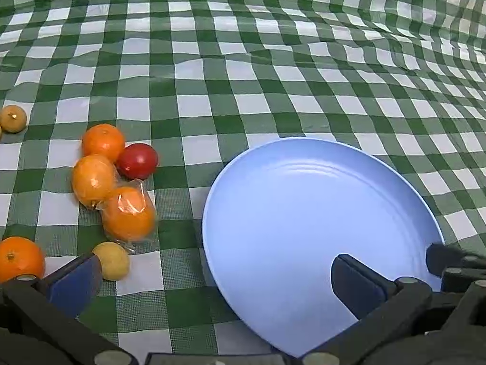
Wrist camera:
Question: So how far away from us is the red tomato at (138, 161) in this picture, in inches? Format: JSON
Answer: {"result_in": 10.9}

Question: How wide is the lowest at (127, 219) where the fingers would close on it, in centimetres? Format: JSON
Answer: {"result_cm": 3.8}

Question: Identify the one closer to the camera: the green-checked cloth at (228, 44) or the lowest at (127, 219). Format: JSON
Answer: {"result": "lowest"}

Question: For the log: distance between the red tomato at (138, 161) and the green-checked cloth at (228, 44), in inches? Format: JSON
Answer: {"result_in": 9.4}

